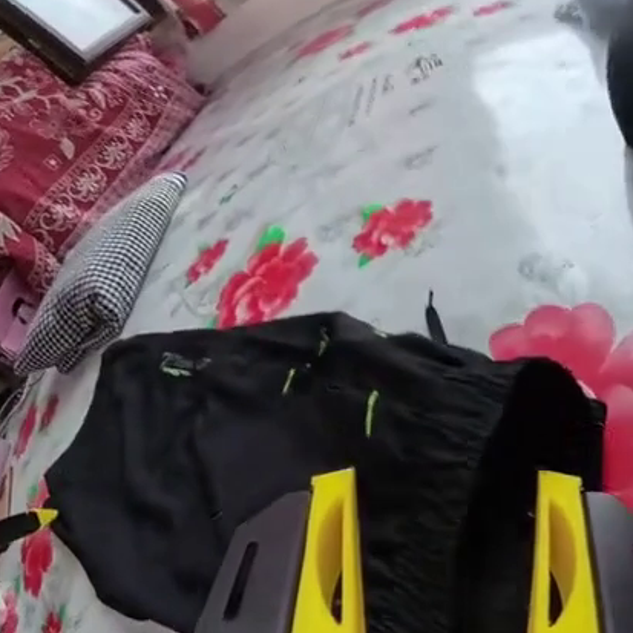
closer to camera (the surface at [498, 259] vs the surface at [115, 403]) = the surface at [498, 259]
the surface at [595, 235] z distance from camera = 11.7 inches
closest between the surface at [160, 155] and the surface at [580, 281] = the surface at [580, 281]
the surface at [287, 275] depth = 20.2 inches
the surface at [416, 103] distance from viewpoint = 24.5 inches
the surface at [416, 103] to the surface at [160, 155] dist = 46.8 inches
distance from the surface at [595, 235] to the surface at [498, 259] = 3.1 inches
